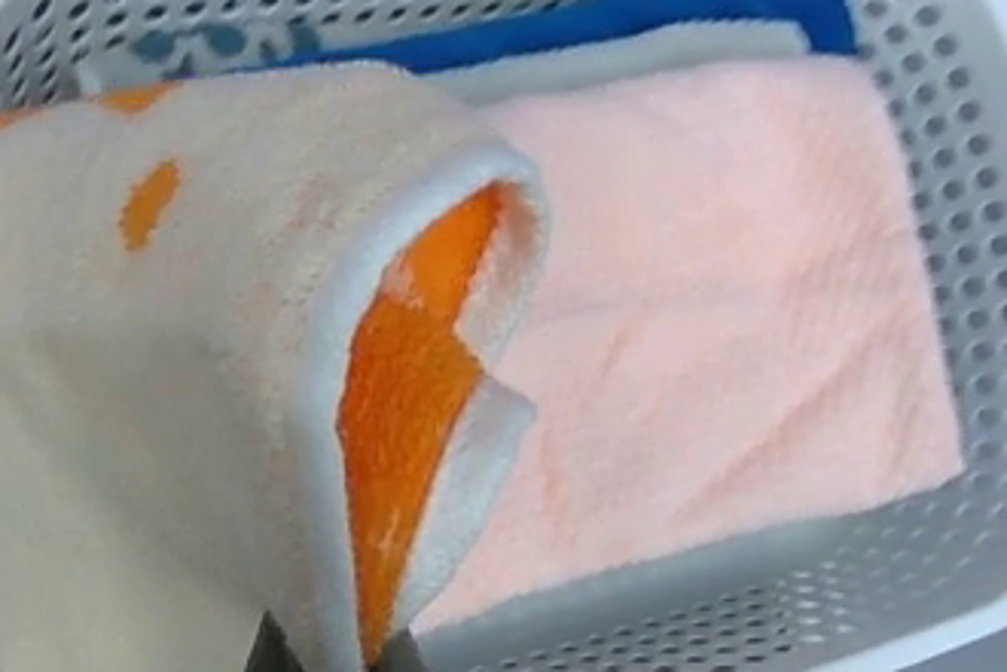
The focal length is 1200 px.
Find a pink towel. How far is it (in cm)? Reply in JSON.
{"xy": [727, 346], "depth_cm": 32.6}
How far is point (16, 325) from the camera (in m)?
0.146
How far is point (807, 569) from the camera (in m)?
0.423
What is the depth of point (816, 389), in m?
0.344
